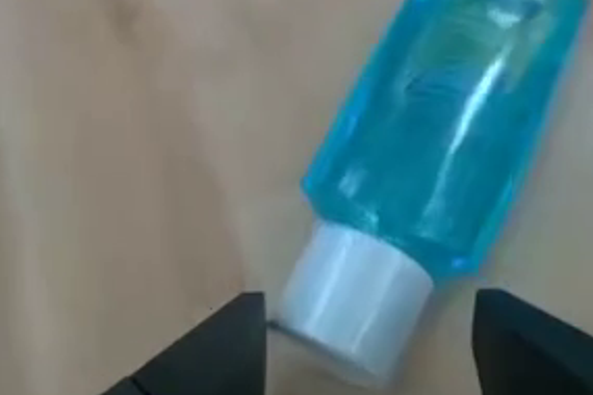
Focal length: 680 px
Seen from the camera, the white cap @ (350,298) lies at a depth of 11 centimetres.
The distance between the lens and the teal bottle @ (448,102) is 12 centimetres.
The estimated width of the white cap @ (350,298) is 2 centimetres.
